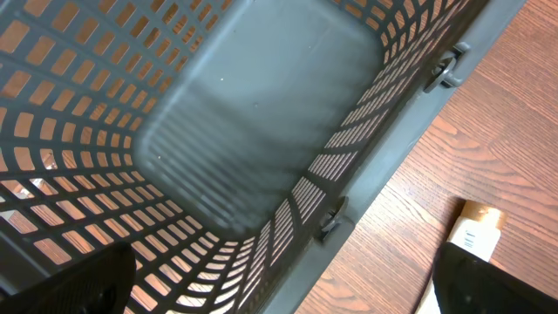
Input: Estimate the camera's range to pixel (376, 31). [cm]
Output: Roughly 39.6cm.
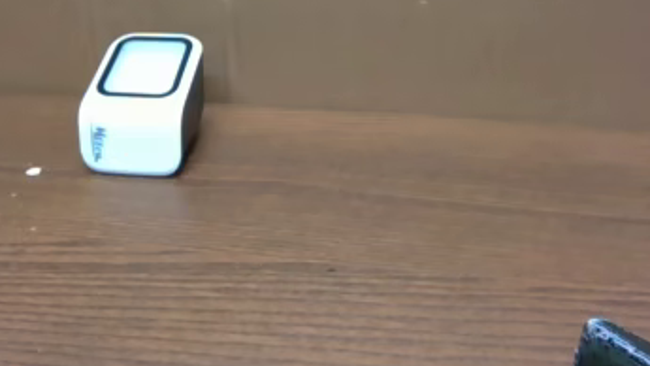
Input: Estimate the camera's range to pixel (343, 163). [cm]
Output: Roughly 54.0cm.
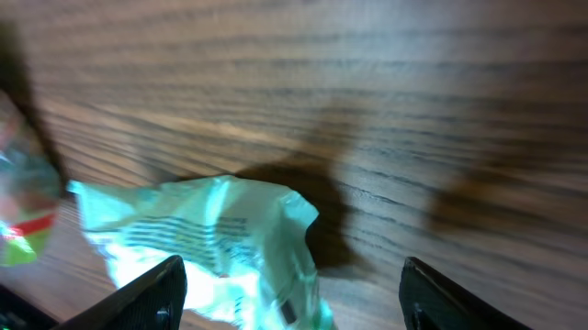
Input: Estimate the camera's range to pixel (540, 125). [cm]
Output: Roughly 7.6cm.
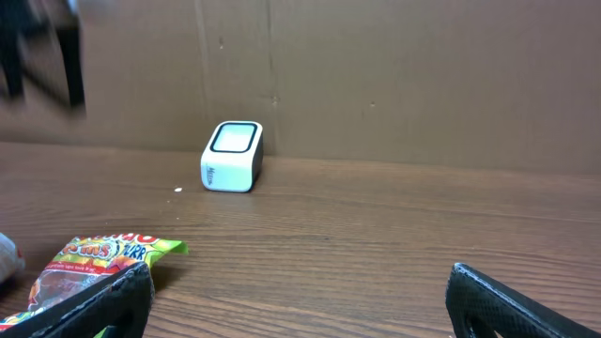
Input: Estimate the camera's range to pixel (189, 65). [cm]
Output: Roughly 62.0cm.
